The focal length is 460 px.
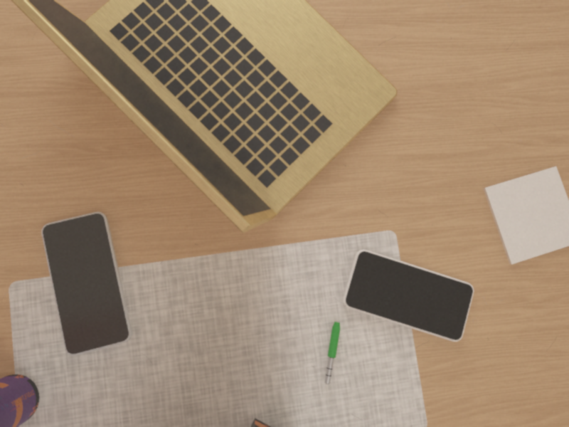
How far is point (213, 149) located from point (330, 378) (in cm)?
29.3

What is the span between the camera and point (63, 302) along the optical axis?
0.509 metres

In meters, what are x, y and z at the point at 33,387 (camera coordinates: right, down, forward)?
(-0.268, 0.186, 0.494)

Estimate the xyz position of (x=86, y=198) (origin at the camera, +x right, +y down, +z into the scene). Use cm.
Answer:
(-22.8, -1.7, 53.2)

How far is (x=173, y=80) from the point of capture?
1.783ft

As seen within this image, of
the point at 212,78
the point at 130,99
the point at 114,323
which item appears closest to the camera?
the point at 130,99

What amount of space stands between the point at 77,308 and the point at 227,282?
0.546 feet

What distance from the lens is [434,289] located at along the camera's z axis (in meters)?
0.540

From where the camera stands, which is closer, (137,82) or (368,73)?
(137,82)

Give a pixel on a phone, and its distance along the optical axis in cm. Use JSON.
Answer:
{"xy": [408, 295], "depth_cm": 53.7}

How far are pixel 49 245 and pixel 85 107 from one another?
16.6cm

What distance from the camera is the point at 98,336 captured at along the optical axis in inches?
19.98

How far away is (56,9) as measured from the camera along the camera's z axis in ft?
1.423

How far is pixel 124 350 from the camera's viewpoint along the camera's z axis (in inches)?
20.30

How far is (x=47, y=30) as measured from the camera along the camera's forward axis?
1.130 feet

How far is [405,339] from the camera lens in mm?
539

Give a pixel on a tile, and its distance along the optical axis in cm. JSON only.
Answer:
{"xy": [530, 214], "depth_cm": 56.3}

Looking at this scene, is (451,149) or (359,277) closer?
(359,277)

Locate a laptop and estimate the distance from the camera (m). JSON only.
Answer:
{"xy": [227, 89], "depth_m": 0.546}

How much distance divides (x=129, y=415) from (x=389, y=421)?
0.292 m
